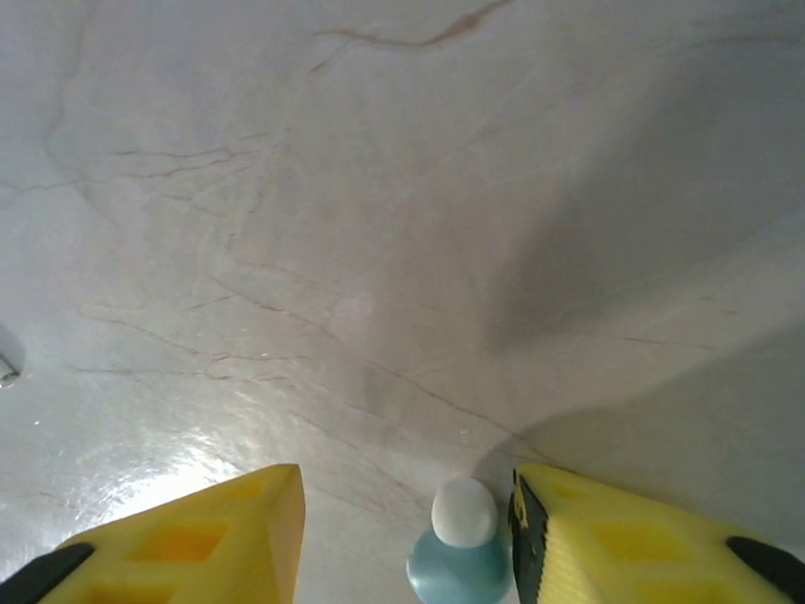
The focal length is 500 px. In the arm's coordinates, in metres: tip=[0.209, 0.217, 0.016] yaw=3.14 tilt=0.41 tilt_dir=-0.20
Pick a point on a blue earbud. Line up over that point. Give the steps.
Blue earbud: pixel (459, 575)
Spot straight below the gripper: (419, 464)
Gap right in the picture: about 0.012 m
Gap up in the picture: about -0.014 m
Picture right, in the arm's axes = (cos(yaw), sin(yaw)) = (cos(3.14), sin(3.14)) = (-1.000, 0.002)
Picture up, in the arm's axes = (-sin(yaw), cos(yaw)) = (-0.002, -1.000)
Move = gap right * picture right + gap up * picture up = 0.012 * (-1.000, 0.002) + (-0.014) * (-0.002, -1.000) = (-0.012, 0.014) m
New position = tip + move = (0.209, 0.217) + (-0.012, 0.014) = (0.197, 0.231) m
Distance to move = sqrt((-0.012)^2 + 0.014^2) = 0.018 m
Lined up before the move (within 0.02 m)? 0.018 < 0.02, so yes
